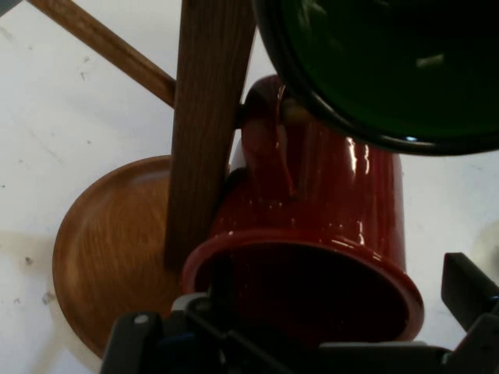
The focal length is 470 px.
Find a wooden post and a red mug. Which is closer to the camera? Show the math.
Wooden post: pixel (217, 27), depth: about 14.3 cm
Red mug: pixel (307, 229), depth: about 17.2 cm
Comparison: 14.3 < 17.2
Closer to the camera: wooden post
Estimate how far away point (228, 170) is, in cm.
21.3
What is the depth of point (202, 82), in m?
0.159
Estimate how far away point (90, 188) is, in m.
0.294
